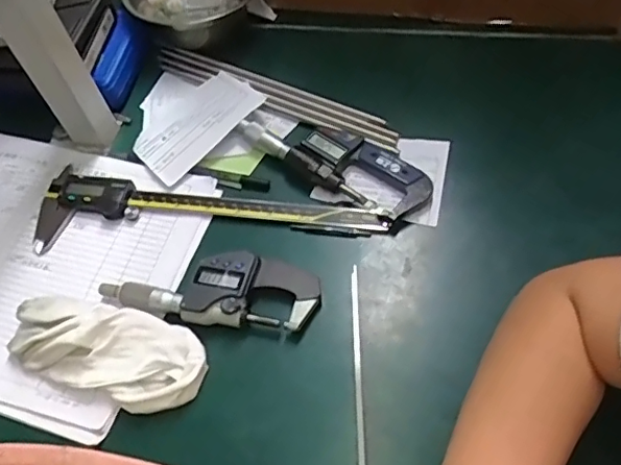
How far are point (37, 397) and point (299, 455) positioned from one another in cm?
18.4

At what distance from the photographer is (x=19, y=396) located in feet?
1.309

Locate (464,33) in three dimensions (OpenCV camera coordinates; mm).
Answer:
(139, -179, 526)

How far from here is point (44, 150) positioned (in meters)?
0.506

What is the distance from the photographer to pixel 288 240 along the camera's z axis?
44.4 cm

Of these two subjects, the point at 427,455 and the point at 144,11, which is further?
the point at 144,11

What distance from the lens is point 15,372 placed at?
1.336 ft

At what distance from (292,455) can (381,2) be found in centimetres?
41.1

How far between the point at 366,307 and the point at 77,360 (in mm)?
201

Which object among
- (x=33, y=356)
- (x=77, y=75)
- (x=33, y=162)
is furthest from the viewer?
(x=33, y=162)

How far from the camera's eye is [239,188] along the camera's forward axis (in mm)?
471

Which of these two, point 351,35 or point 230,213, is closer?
point 230,213

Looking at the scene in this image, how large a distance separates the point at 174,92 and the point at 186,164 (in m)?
0.088

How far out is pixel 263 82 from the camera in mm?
516

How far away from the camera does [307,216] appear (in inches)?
17.60

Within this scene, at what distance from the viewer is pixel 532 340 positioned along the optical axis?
1.042ft

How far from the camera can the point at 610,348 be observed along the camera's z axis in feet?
0.984

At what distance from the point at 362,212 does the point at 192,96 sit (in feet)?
0.629

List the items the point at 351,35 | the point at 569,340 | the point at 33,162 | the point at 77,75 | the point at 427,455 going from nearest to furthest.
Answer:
the point at 569,340, the point at 427,455, the point at 77,75, the point at 33,162, the point at 351,35

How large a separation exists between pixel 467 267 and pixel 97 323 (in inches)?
10.44

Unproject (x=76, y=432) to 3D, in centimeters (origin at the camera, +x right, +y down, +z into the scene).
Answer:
(-15.5, 13.2, 38.5)

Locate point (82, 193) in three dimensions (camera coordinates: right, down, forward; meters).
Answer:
(-0.183, -0.032, 0.468)

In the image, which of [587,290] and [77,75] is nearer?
[587,290]
